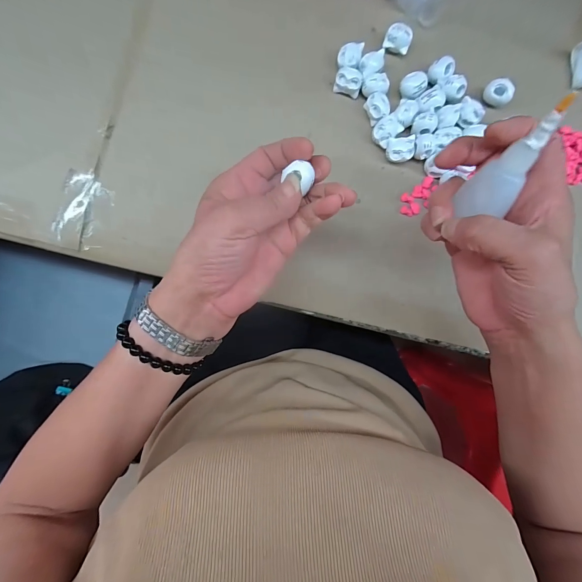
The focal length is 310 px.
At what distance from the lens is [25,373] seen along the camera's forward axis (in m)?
0.510

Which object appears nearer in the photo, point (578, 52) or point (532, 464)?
point (532, 464)

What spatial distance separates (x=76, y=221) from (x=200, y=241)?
198 mm

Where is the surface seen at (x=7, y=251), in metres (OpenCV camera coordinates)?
(-0.496, -0.069, 0.535)

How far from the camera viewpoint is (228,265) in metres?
0.194

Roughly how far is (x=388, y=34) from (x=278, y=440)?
0.387 m

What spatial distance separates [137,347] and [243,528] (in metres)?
0.131

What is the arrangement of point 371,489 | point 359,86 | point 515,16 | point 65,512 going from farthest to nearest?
point 515,16, point 359,86, point 65,512, point 371,489

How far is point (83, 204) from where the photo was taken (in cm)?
30.3

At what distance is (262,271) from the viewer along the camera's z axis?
22.0 centimetres

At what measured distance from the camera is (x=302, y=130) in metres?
0.304

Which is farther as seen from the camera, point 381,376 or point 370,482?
point 381,376

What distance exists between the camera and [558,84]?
314mm

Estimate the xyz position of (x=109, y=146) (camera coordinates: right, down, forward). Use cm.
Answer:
(-17.8, -14.2, 30.0)

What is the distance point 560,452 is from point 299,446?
20.4 centimetres

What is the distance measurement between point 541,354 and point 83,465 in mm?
331

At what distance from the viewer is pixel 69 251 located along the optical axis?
304 millimetres

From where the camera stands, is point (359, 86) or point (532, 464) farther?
point (359, 86)

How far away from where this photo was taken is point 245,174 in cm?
21.1

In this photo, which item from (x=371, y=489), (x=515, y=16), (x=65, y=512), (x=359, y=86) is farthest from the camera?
(x=515, y=16)

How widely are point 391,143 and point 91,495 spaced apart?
0.394m

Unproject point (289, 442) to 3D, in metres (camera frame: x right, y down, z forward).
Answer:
(-0.001, 0.116, 0.235)

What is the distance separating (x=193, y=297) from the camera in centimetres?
20.3
